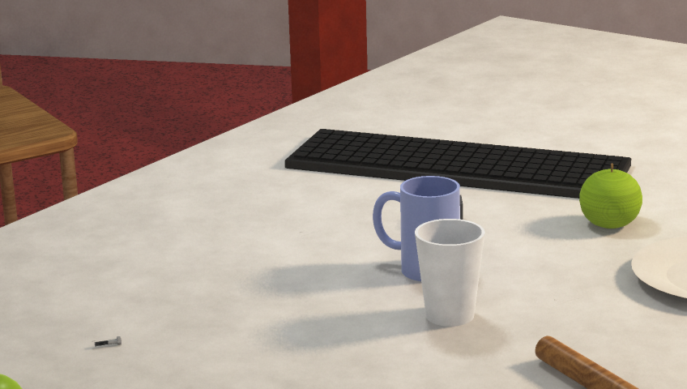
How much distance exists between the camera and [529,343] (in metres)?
1.584

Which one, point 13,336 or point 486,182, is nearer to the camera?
point 13,336

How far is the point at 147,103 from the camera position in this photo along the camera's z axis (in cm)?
470.3

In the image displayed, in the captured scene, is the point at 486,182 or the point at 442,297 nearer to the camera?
the point at 442,297

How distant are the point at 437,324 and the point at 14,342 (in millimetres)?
436

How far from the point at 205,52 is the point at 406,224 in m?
3.428

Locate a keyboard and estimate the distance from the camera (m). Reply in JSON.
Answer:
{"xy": [452, 162], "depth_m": 2.033}

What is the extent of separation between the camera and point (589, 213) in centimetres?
183.7

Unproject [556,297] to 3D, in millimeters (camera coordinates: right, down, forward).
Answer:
(228, 110, 1684)

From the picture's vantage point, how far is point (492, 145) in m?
2.090

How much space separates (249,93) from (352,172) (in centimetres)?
275.3

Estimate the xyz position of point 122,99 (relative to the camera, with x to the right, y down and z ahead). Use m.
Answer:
(-0.667, -0.288, 4.748)

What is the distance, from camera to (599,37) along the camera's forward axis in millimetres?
2626

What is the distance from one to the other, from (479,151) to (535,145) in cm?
10.5

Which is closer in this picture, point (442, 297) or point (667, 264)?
point (442, 297)

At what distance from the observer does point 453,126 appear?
2.221 m

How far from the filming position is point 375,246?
182.5 centimetres

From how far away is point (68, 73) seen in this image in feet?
16.467
